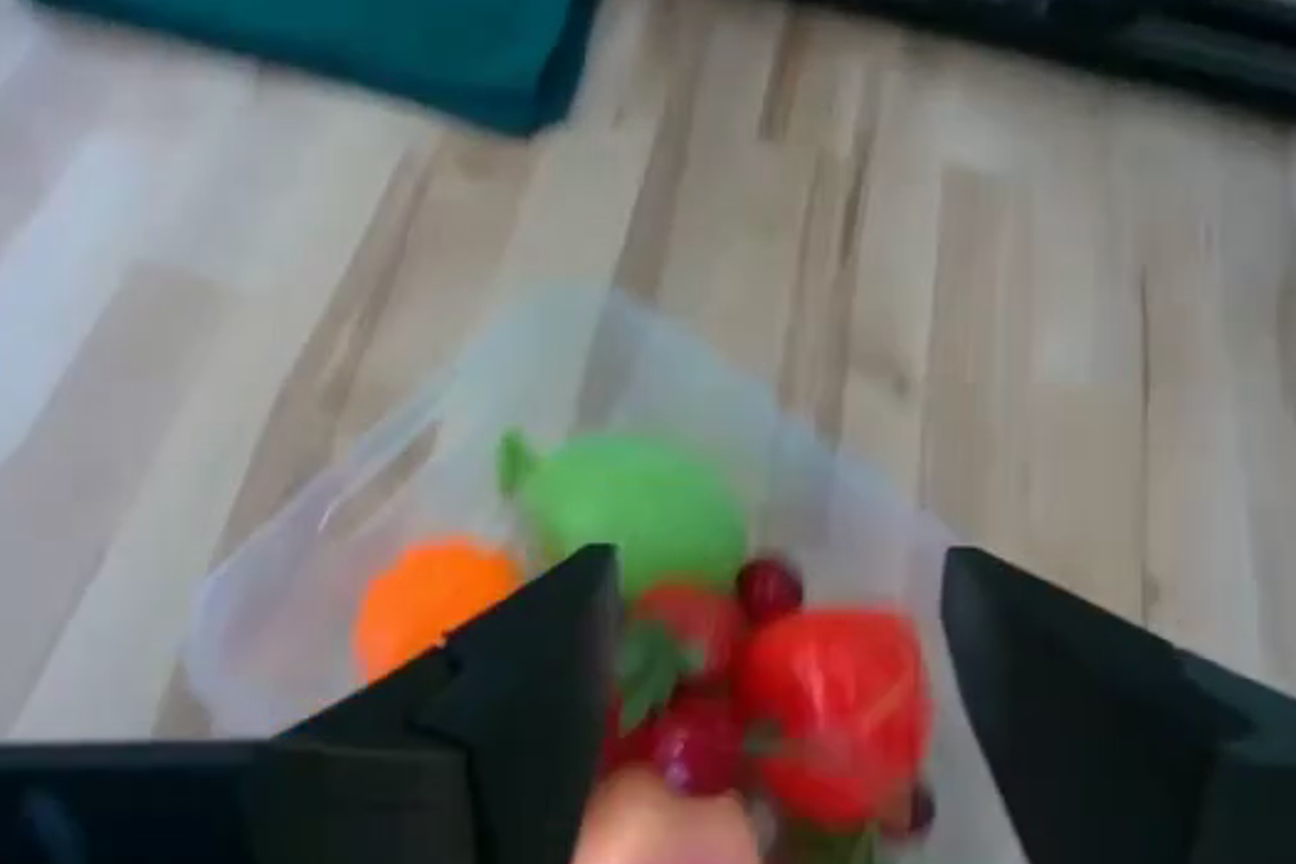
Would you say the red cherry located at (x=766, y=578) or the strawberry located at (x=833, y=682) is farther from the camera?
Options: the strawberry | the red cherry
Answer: the red cherry
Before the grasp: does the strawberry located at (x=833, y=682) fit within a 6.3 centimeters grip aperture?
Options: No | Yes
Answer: Yes
